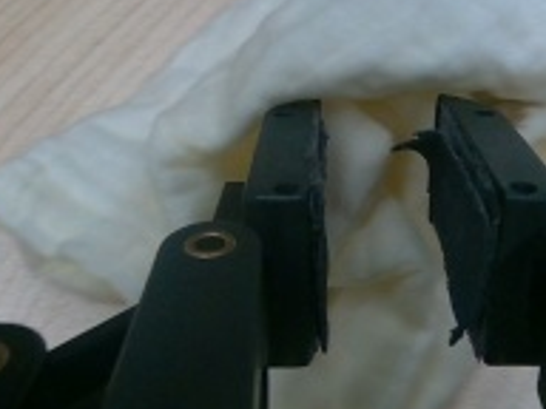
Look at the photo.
nearer the camera, the spot at (x=231, y=362) or the spot at (x=467, y=274) - the spot at (x=231, y=362)
nearer the camera, the spot at (x=83, y=112) or the spot at (x=95, y=259) - the spot at (x=95, y=259)
nearer the camera, the spot at (x=180, y=254) or the spot at (x=112, y=211) - the spot at (x=180, y=254)
distance from the spot at (x=231, y=362) to the spot at (x=83, y=112) - 9.4 centimeters
